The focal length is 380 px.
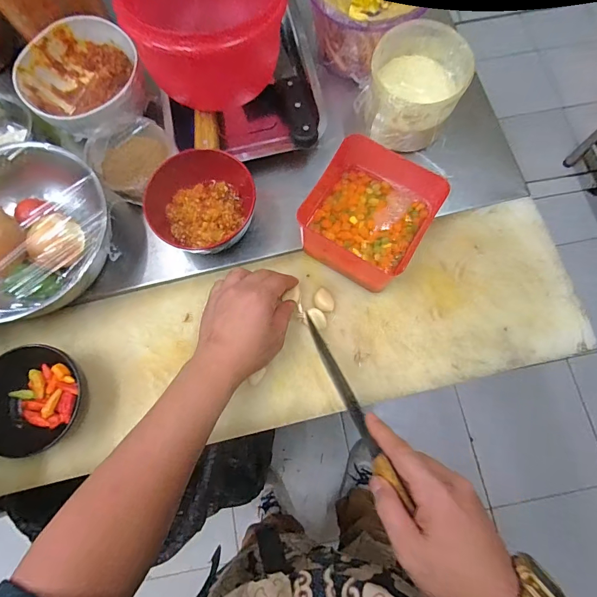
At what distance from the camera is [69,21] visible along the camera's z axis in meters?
0.483

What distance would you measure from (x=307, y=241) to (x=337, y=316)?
96 mm

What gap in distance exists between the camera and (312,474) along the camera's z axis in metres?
1.225

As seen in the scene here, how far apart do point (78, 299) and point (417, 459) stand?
418mm

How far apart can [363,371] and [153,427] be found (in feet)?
0.764

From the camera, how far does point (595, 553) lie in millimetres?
1206

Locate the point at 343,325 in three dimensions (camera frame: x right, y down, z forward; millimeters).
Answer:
(54, 32, 459)

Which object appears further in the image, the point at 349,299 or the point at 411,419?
the point at 411,419

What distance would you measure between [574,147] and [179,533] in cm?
183.5

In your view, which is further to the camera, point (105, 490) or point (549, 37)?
point (549, 37)

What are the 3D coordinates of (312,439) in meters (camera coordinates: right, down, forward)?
(0.046, 0.466, 1.266)

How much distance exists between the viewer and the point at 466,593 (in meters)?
0.277

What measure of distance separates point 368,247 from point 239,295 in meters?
0.160

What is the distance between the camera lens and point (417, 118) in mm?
440

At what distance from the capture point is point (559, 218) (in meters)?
1.586

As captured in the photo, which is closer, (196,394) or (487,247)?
(196,394)

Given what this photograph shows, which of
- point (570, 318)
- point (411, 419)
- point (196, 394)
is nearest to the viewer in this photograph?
point (196, 394)

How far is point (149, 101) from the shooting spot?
50.9 cm

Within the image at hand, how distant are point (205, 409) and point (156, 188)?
0.850 feet

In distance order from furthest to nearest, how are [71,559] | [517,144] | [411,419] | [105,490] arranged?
[517,144] > [411,419] > [105,490] > [71,559]

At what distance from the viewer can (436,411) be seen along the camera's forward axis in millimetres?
1290

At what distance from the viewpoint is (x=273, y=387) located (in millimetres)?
438

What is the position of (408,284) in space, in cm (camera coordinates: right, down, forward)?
(13.4, -1.7, 46.8)
